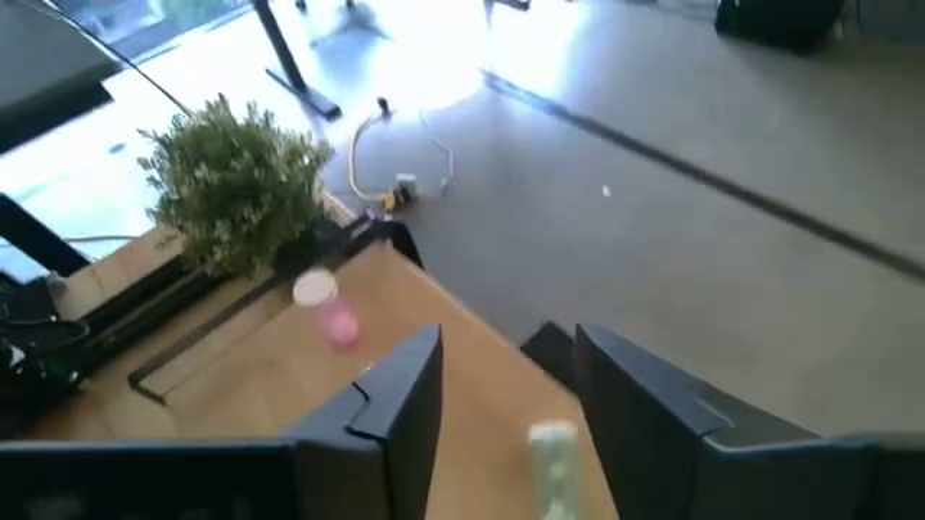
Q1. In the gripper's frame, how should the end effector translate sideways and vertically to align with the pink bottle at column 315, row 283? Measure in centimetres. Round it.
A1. left by 11 centimetres and down by 6 centimetres

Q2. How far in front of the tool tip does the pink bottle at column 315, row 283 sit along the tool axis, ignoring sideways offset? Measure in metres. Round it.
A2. 0.18 metres

